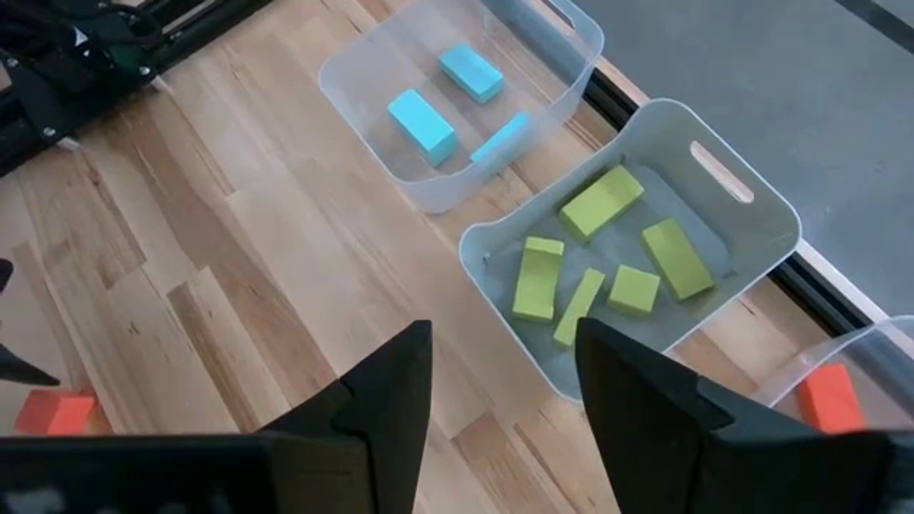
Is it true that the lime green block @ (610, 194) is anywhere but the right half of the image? no
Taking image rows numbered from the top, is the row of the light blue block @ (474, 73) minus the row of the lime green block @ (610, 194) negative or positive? negative
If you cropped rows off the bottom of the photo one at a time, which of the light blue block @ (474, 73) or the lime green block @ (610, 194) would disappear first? the lime green block
